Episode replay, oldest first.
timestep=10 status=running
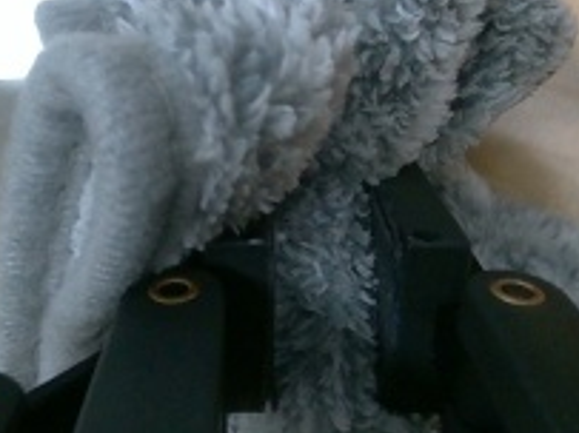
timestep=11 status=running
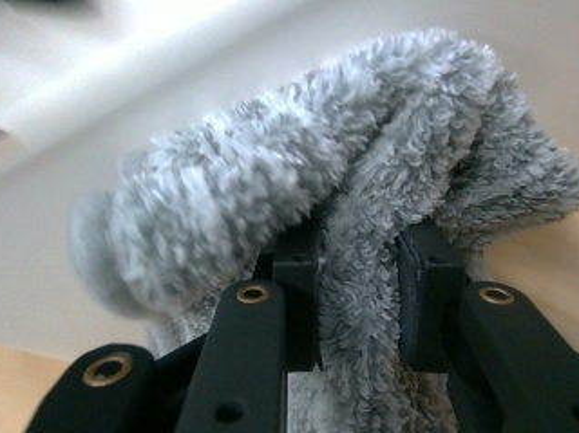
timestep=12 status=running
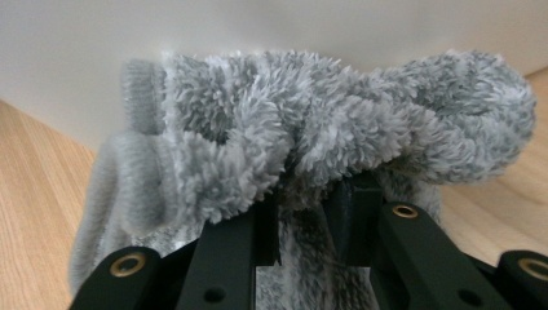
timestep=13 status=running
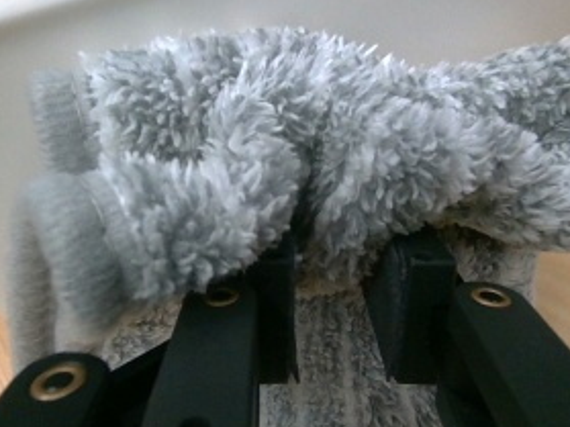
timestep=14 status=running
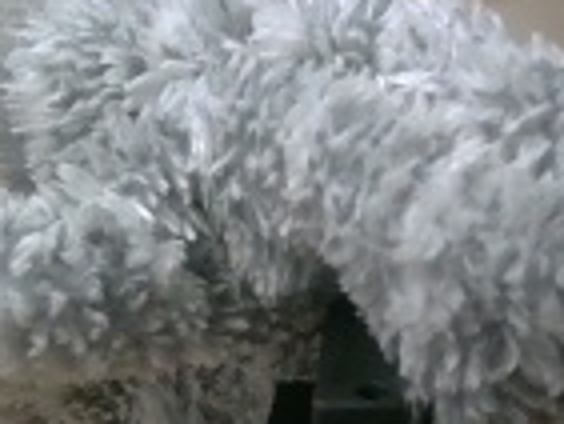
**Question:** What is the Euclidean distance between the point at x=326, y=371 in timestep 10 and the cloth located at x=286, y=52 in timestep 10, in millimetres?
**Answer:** 43mm

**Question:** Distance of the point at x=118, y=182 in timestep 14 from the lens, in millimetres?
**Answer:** 86mm

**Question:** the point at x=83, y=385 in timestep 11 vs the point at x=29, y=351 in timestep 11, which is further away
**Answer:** the point at x=29, y=351 in timestep 11

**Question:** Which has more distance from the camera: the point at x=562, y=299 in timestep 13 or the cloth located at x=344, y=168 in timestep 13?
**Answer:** the point at x=562, y=299 in timestep 13

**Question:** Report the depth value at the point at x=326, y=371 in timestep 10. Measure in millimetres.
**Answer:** 86mm

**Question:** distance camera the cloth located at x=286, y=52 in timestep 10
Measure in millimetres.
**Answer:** 76mm

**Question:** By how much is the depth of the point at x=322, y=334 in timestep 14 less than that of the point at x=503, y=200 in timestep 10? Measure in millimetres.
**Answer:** 40mm

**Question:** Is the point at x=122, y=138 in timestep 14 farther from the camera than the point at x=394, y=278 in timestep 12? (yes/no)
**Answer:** yes

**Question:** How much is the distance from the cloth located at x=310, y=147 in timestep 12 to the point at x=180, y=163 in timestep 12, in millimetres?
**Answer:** 35mm

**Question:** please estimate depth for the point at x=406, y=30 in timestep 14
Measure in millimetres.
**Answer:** 87mm

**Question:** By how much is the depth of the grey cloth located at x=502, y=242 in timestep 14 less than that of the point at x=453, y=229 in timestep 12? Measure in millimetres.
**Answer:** 51mm

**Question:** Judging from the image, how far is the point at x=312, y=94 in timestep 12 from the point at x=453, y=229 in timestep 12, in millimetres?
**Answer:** 91mm

